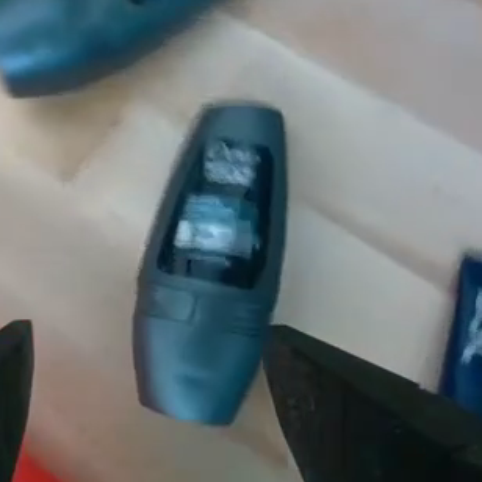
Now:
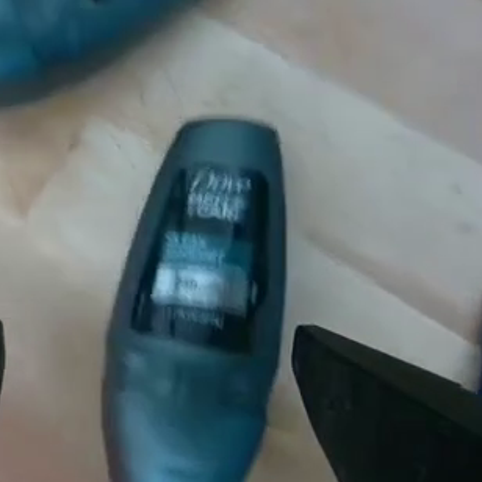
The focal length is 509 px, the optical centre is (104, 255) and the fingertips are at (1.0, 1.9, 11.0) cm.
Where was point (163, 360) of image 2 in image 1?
[182, 293]
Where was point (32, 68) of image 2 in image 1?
[80, 60]
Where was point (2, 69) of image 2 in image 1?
[56, 61]
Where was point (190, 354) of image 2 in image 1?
[204, 288]
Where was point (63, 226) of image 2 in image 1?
[102, 190]
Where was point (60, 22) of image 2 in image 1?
[106, 23]
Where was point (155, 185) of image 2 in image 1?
[180, 156]
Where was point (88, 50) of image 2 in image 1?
[128, 45]
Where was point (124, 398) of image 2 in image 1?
[151, 323]
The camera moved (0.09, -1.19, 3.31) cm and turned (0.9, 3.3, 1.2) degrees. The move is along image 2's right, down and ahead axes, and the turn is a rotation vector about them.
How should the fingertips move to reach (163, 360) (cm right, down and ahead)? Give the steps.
Same point in image 1: (182, 293)
Lens distortion: small
Without the rotation = (182, 293) rotated by (-0.9, -3.3, -1.2) degrees = (153, 299)
Parallax in y = 299 - 360 = -61 px
Pixels from centre = 299 - 255 = 44 px
Depth = (focal length × move down - pixels from centre × move ahead) / parallax = (509 × (-1.19) - 44 × 3.31) / (-61) = (-605.71 - 145.64) / (-61) = -751.35 / (-61) = 12.3 cm
Right of the camera = (x - centre x) × depth / focal length = (163 - 104) × 12.3 / 509 = 1.4 cm
Down from the camera = (y - centre y) × depth / focal length = (360 - 255) × 12.3 / 509 = 2.5 cm
From the fingertips = (right, down, depth) - fingertips = (1.4, 2.5, 12.3) - (1.0, 1.9, 11.0) = (0.4, 0.6, 1.3) cm
Between the fingers? maybe
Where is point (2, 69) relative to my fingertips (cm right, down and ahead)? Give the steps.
Same point in image 1: (56, 61)
Lens distortion: small
Without the rotation = (56, 61) rotated by (-0.9, -3.3, -1.2) degrees = (23, 70)
Parallax in x = 23 - 2 = 21 px
Pixels from centre = 23 - 104 = -81 px
Depth = (focal length × move right - pixels from centre × move ahead) / parallax = (509 × 0.09 - (-81) × 3.31) / 21 = (45.81 - (-268.11)) / 21 = 313.92 / 21 = 14.9 cm
Right of the camera = (x - centre x) × depth / focal length = (2 - 104) × 14.9 / 509 = -3.0 cm
Down from the camera = (y - centre y) × depth / focal length = (69 - 255) × 14.9 / 509 = -5.4 cm
From the fingertips = (right, down, depth) - fingertips = (-3.0, -5.4, 14.9) - (1.0, 1.9, 11.0) = (-4.0, -7.3, 3.9) cm
Between the fingers? no
